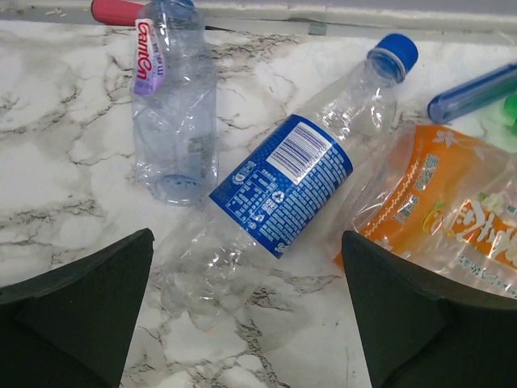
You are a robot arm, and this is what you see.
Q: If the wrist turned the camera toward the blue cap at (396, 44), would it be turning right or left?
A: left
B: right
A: B
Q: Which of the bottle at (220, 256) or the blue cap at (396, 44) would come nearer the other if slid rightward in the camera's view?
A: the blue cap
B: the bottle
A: B
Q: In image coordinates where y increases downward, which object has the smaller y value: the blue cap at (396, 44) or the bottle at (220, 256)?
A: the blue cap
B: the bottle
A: A
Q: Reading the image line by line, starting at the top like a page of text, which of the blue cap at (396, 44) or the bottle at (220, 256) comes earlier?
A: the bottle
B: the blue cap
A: B
